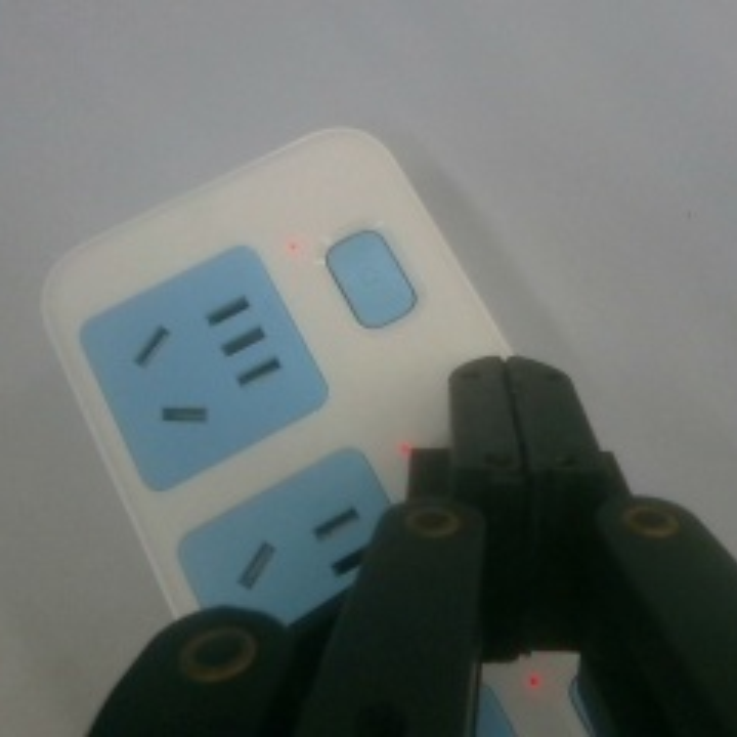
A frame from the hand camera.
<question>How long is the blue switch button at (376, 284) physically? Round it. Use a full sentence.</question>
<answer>At full length, the blue switch button at (376, 284) measures close to 0.02m.</answer>
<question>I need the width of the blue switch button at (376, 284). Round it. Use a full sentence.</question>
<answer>A grasp on the blue switch button at (376, 284) requires a jaw opening of about 0.01m.</answer>
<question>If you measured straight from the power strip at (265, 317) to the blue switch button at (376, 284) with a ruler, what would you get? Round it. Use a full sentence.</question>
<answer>Measured in 3D, the distance from the power strip at (265, 317) to the blue switch button at (376, 284) is 0.02m.</answer>
